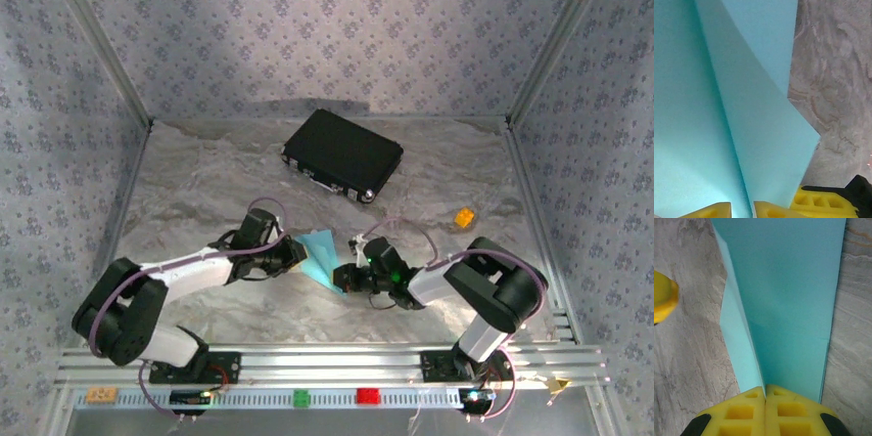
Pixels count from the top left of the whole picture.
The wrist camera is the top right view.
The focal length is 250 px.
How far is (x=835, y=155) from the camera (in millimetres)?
262

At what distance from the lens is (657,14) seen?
96mm

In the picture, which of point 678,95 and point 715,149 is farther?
point 715,149

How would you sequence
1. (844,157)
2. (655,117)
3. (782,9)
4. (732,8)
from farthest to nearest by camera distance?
(844,157), (782,9), (732,8), (655,117)

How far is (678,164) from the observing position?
118 millimetres

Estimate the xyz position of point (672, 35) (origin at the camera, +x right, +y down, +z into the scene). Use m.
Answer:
(-0.038, -0.031, 0.103)

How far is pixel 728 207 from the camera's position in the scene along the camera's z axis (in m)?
0.082

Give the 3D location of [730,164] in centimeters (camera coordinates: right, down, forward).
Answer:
(-1.9, 3.3, 14.5)

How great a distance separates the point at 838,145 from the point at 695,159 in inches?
6.89

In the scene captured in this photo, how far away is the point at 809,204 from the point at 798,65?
9.5 cm

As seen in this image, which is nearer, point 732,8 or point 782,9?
point 732,8

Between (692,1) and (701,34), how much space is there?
0.047 feet

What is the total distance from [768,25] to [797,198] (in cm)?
11.7

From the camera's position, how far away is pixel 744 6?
0.426 feet

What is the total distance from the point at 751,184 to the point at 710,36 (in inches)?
3.32

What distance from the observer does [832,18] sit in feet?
0.654

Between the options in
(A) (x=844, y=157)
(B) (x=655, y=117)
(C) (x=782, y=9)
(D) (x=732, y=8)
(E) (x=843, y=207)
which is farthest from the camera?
(A) (x=844, y=157)

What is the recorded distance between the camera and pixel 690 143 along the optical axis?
12.1 centimetres

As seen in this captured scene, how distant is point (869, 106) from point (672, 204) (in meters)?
0.257

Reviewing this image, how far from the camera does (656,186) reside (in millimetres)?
111

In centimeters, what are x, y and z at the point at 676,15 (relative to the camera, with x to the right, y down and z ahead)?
(-3.6, -3.9, 10.3)

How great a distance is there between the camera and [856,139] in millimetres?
299
